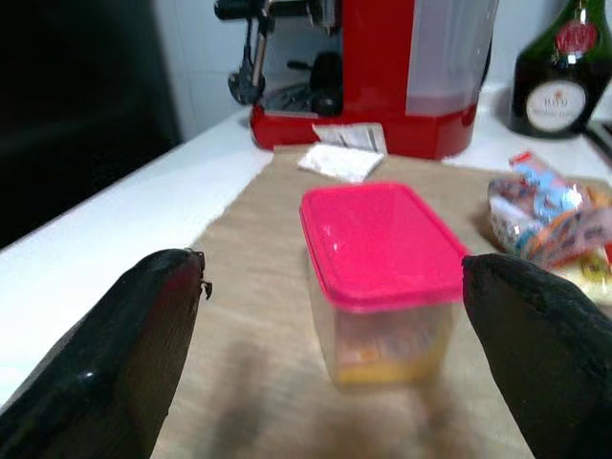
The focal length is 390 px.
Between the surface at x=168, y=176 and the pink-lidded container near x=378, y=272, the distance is 31.7 cm.
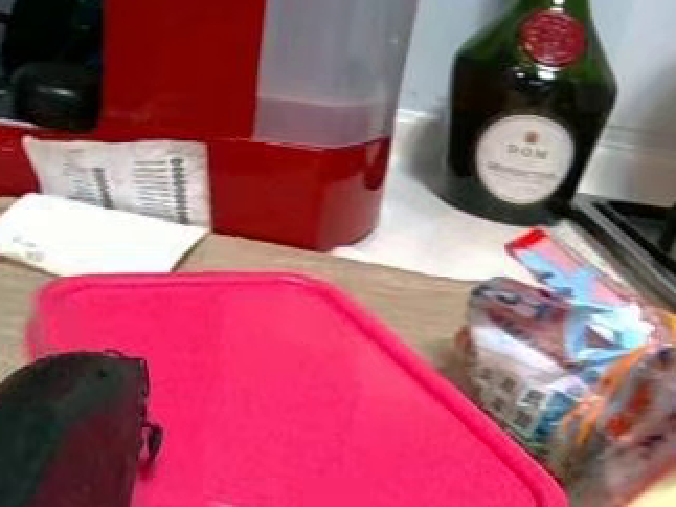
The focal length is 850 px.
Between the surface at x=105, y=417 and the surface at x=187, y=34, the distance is 29.5 cm.
